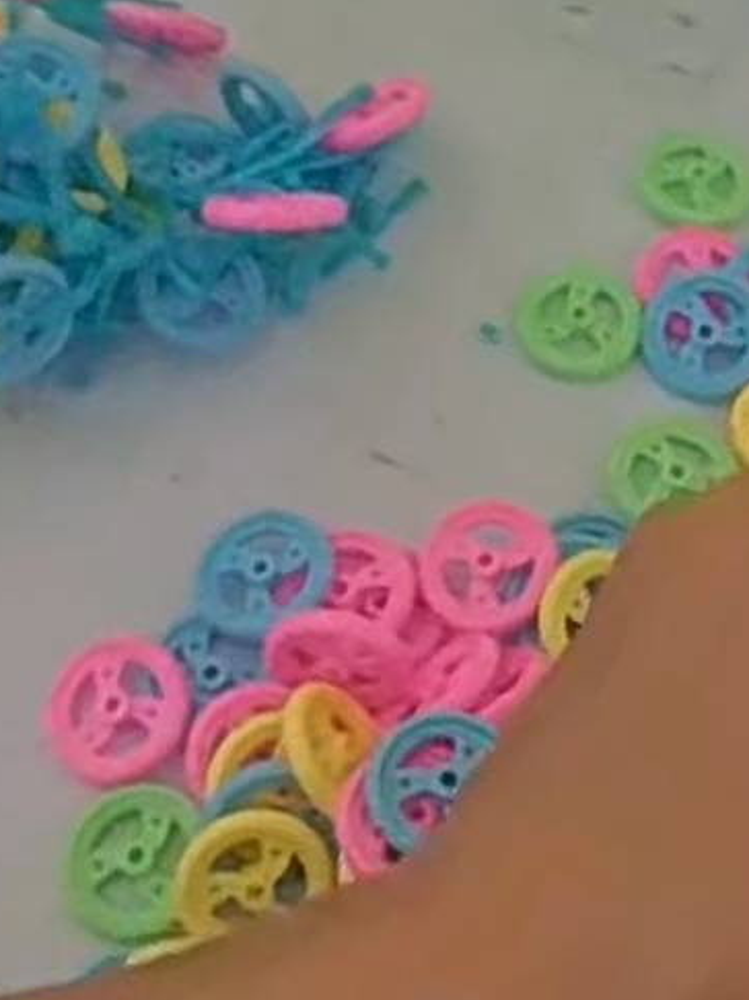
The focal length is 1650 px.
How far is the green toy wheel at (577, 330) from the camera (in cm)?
38.8
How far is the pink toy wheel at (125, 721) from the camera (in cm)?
33.7
